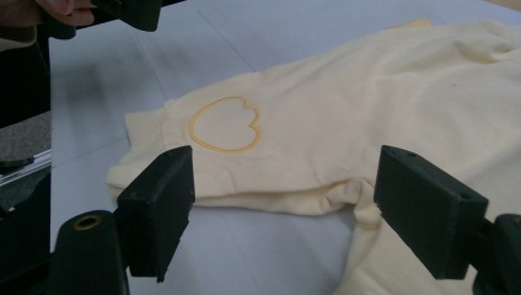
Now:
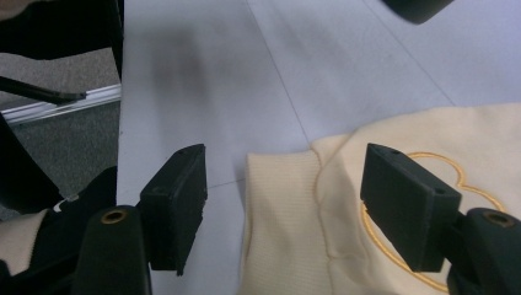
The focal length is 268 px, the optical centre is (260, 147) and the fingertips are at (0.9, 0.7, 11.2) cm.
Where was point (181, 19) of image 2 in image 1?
[90, 59]
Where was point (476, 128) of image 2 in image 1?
[257, 81]
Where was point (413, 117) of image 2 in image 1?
[222, 82]
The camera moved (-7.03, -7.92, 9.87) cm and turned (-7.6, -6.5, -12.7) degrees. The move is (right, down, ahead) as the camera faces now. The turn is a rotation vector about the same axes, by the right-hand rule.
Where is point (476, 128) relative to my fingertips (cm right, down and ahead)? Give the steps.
Match in image 1: (257, 81)
Lens distortion: small
With the camera's turn undone = (257, 81) rotated by (7.6, 6.5, 12.7) degrees = (307, 46)
Shift in x = 307 - 476 = -169 px
Pixels from centre = 307 - 260 = 47 px
Depth = (focal length × move right - pixels from centre × move ahead) / shift = (268 × (-7.03) - 47 × 9.87) / (-169) = (-1884.04 - 463.89) / (-169) = -2347.93 / (-169) = 13.9 cm
Right of the camera ≈ 11.4 cm
Down from the camera ≈ -1.0 cm
Offset = (right, down, depth) - fingertips = (11.4, -1.0, 13.9) - (0.9, 0.7, 11.2) = (10.5, -1.7, 2.7) cm
Would closing now pinch that exact spot? no
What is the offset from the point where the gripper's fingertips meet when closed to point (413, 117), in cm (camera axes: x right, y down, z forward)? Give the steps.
Match in image 1: (222, 82)
Lens distortion: small
With the camera's turn undone = (222, 82) rotated by (7.6, 6.5, 12.7) degrees = (271, 40)
Shift in x = 271 - 413 = -142 px
Pixels from centre = 271 - 260 = 11 px
Depth = (focal length × move right - pixels from centre × move ahead) / shift = (268 × (-7.03) - 11 × 9.87) / (-142) = (-1884.04 - 108.57) / (-142) = -1992.61 / (-142) = 14.0 cm
Right of the camera = (x - centre x) × depth / focal length = (413 - 260) × 14.0 / 268 = 8.0 cm
Down from the camera = (y - centre y) × depth / focal length = (117 - 147) × 14.0 / 268 = -1.6 cm
Offset = (right, down, depth) - fingertips = (8.0, -1.6, 14.0) - (0.9, 0.7, 11.2) = (7.1, -2.3, 2.8) cm
Would closing now pinch that exact spot? no
